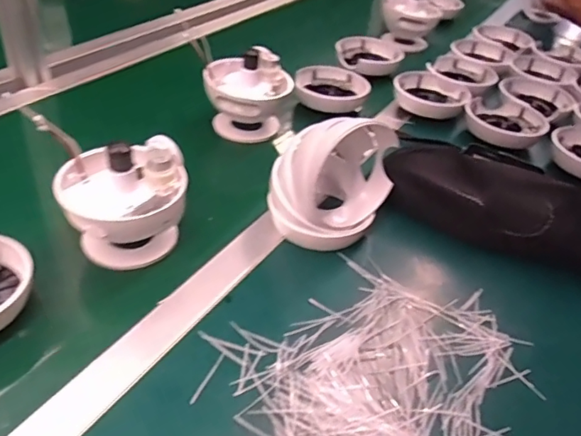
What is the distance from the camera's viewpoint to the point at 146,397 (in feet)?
1.335

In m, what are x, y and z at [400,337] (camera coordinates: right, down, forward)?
(0.099, 0.108, 0.476)

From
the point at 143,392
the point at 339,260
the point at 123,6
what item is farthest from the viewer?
the point at 123,6

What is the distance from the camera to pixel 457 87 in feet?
2.802

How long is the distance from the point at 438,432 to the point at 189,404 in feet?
0.637

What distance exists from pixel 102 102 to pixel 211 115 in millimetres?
197

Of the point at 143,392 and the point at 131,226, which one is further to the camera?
the point at 131,226

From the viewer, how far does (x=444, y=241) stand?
0.616m

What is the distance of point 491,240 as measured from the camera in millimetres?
596

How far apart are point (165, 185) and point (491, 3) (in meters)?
1.584

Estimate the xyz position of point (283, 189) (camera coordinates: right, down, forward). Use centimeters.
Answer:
(-0.8, -3.0, 54.1)

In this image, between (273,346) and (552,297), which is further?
(552,297)

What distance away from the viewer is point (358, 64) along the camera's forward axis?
914 millimetres

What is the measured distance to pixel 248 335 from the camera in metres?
0.463

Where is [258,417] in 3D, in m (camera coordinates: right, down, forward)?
(-0.024, 0.153, 0.403)

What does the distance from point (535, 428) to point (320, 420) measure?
179mm

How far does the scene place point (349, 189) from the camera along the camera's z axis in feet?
2.032

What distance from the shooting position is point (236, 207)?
30.91 inches

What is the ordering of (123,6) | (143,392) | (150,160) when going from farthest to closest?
(123,6) → (150,160) → (143,392)

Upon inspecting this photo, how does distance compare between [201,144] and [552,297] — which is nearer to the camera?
[552,297]

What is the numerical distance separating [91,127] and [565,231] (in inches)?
27.23

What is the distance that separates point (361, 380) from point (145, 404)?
0.173 m

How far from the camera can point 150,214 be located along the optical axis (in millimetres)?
496
